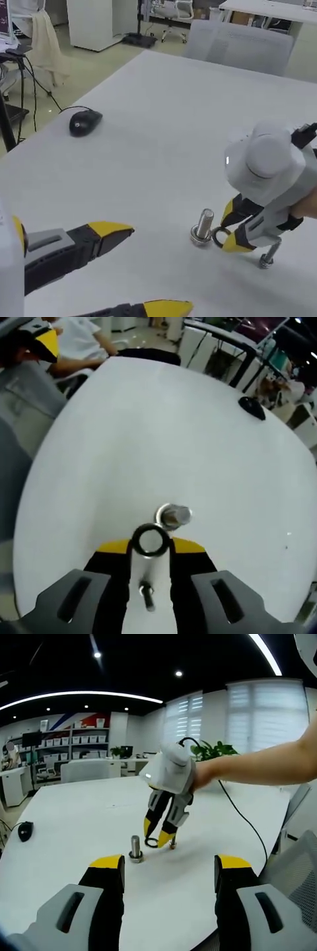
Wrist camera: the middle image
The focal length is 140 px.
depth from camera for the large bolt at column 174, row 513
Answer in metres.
approx. 0.126 meters

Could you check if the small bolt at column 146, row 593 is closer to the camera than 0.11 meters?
no

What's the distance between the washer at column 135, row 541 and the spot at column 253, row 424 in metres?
approx. 0.391 meters

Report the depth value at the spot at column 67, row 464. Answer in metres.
approx. 0.184 meters

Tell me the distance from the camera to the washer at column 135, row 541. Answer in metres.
approx. 0.116 meters

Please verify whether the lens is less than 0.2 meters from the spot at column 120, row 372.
no

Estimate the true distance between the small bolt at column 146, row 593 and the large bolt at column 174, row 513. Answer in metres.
approx. 0.120 meters

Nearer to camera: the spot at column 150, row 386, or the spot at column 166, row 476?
the spot at column 166, row 476

